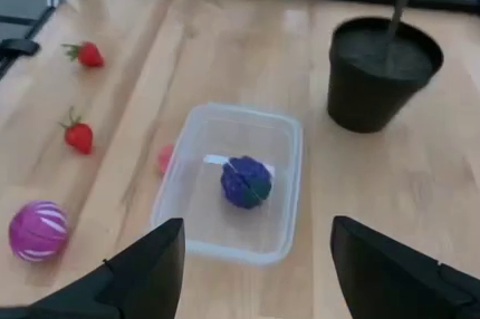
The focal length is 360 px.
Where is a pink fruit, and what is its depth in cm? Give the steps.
Location: (38, 223)
Endpoints: (37, 201), (37, 261)
Apparent size = 261 − 201 = 60 px
Physical size ≈ 5.3 cm
Depth = focal length × physical size / apparent size = 360 × 5.3 / 60 = 31.8 cm
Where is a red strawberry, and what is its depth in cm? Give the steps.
Location: (83, 51)
Endpoints: (67, 54), (99, 54)
Apparent size = 99 − 67 = 32 px
Physical size ≈ 4.4 cm
Depth = focal length × physical size / apparent size = 360 × 4.4 / 32 = 49.5 cm
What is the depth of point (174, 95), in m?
0.479
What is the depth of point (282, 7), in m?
0.620
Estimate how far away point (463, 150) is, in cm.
43.5
